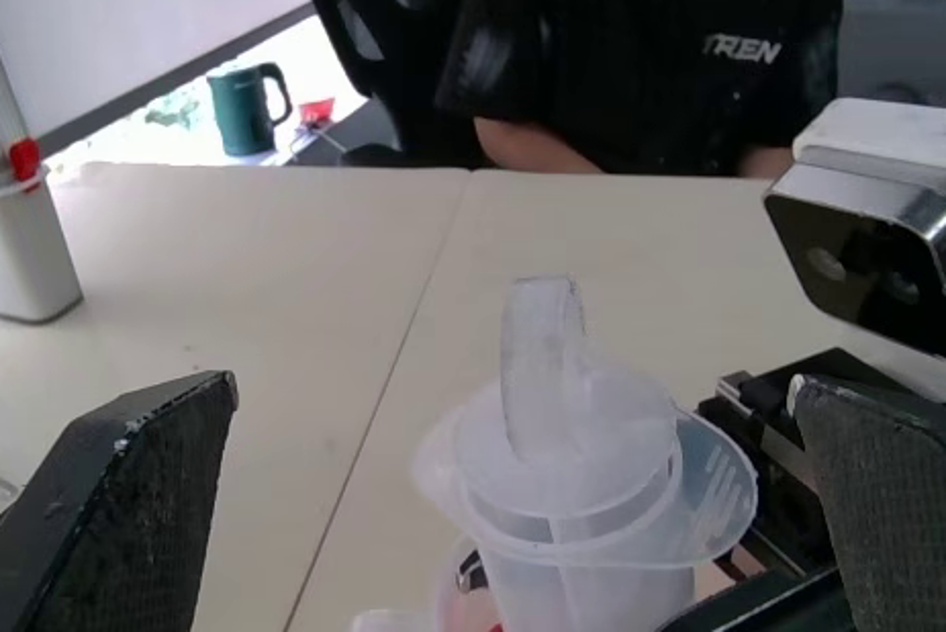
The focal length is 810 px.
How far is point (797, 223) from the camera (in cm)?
15.8
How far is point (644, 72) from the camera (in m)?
0.930
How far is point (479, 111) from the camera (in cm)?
96.7
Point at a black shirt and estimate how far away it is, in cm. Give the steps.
Location: (665, 56)
Endpoints: (464, 10), (840, 10)
Span in pixels = 840 - 464 = 376 px
Physical span ≈ 43.9 cm
Distance from the camera = focal length · physical span / span in pixels = 810 · 43.9 / 376 = 94.6 cm
